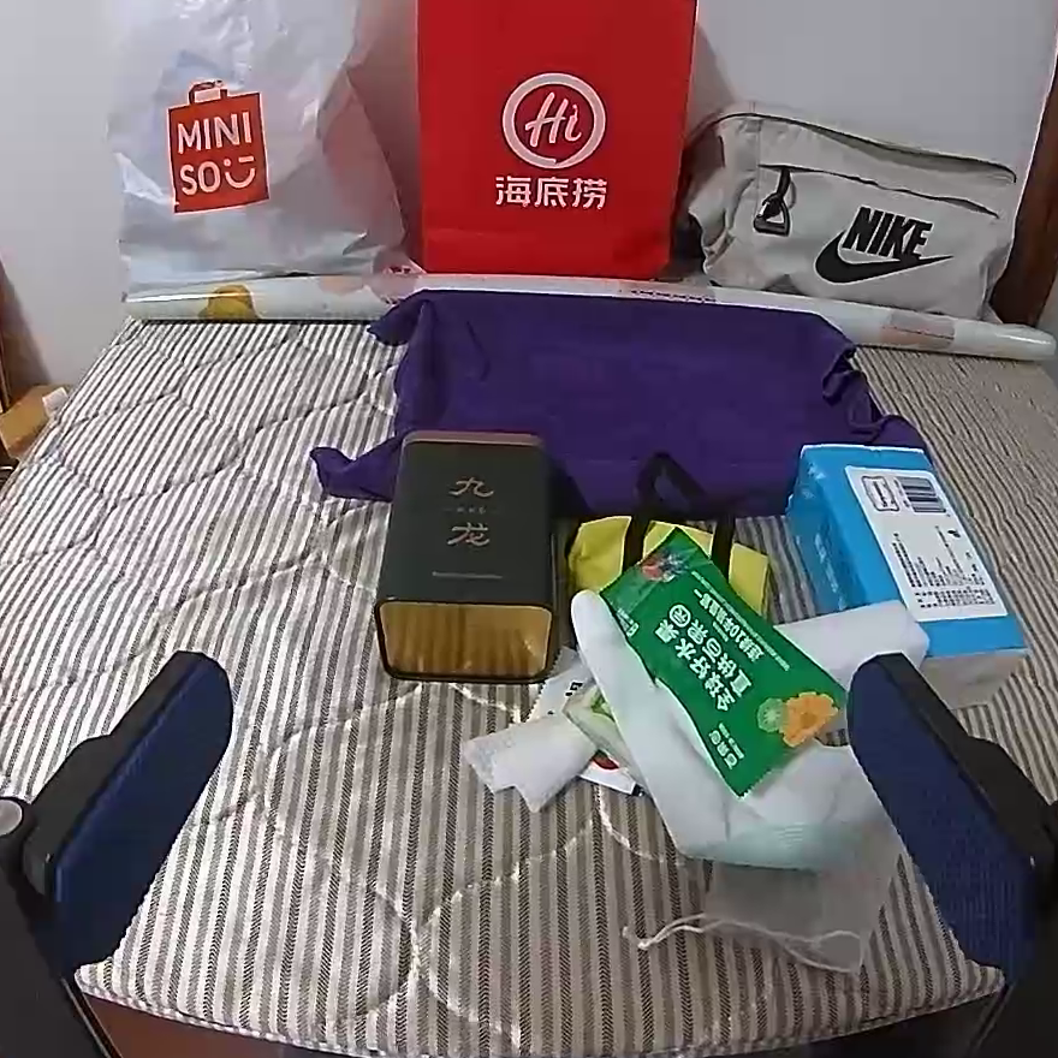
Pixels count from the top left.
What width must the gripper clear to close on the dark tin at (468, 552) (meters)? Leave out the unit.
0.082
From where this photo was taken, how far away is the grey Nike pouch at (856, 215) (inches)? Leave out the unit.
23.7
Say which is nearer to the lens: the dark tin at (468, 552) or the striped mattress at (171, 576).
dark tin
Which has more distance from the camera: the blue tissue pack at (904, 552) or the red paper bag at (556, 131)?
red paper bag
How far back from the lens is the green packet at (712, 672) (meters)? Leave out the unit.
0.283
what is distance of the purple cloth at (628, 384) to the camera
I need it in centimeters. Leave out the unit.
54.6
